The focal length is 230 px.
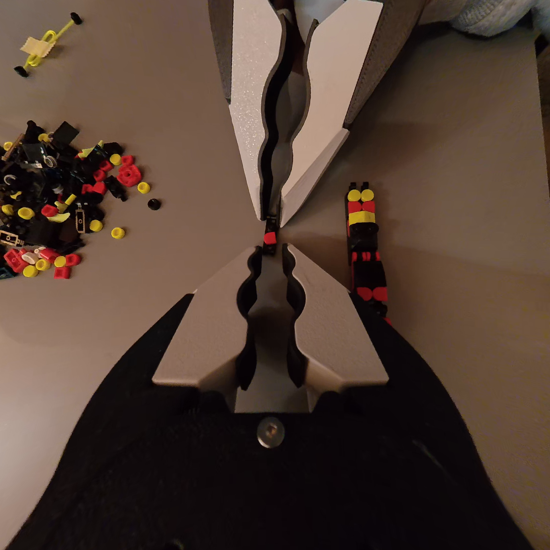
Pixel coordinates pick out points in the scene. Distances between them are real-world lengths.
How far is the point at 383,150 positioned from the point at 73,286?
0.767 feet

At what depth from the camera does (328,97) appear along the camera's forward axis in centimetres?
10.4

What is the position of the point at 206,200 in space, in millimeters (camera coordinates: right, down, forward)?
(-48, -53, 164)

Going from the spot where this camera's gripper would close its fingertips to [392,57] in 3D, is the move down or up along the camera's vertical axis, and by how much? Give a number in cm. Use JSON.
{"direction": "up", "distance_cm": 7.2}

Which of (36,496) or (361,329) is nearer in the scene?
(361,329)

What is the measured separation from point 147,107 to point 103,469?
0.748 feet

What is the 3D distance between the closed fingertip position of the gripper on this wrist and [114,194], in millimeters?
123

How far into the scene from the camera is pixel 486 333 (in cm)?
13.6

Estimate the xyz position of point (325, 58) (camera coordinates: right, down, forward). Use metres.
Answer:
(0.022, -0.093, 0.098)

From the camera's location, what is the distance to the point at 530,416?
12.6 centimetres

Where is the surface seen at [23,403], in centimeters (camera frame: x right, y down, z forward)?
(-15.3, 7.9, 14.1)

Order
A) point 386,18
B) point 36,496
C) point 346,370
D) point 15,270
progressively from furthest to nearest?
point 15,270 > point 36,496 > point 386,18 > point 346,370

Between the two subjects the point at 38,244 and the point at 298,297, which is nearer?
the point at 298,297

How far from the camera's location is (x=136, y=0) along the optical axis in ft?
0.68

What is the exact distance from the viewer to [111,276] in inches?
6.11

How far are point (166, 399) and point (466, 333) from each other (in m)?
0.16

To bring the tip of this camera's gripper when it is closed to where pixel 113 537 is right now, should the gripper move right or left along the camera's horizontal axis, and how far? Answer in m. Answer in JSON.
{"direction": "left", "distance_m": 0.026}

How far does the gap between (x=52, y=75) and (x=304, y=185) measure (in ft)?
0.80

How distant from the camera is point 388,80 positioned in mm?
176

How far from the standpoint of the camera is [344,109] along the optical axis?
104 mm

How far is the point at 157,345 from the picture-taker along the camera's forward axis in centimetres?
7.4

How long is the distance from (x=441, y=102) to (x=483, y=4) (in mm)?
61

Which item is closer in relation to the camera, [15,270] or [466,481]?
[466,481]

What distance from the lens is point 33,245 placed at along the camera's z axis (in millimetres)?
160

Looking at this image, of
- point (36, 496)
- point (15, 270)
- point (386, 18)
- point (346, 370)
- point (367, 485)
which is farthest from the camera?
point (15, 270)

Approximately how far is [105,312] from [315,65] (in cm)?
18.0

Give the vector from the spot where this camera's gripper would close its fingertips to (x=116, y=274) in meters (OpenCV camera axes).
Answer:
(-0.106, 0.014, 0.003)
